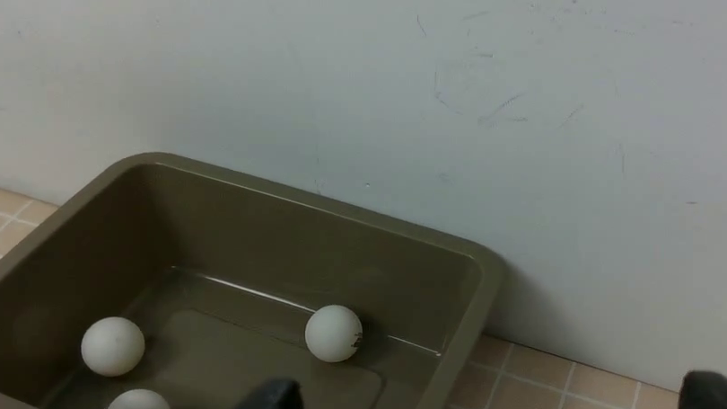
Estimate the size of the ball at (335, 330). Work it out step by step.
Real size ≈ 4.0 cm
Endpoints: (313, 354), (354, 312)
Apparent size = √((354 − 313)² + (354 − 312)²) = 59 px
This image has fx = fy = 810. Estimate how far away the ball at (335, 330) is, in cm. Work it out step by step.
Depth = focal length × real size / apparent size = 810 × 4.0 / 59 = 54.9 cm
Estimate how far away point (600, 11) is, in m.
0.425
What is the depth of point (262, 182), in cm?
59.1
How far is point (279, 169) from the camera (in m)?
0.584
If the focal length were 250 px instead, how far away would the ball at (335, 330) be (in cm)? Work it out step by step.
Depth = focal length × real size / apparent size = 250 × 4.0 / 59 = 16.9 cm
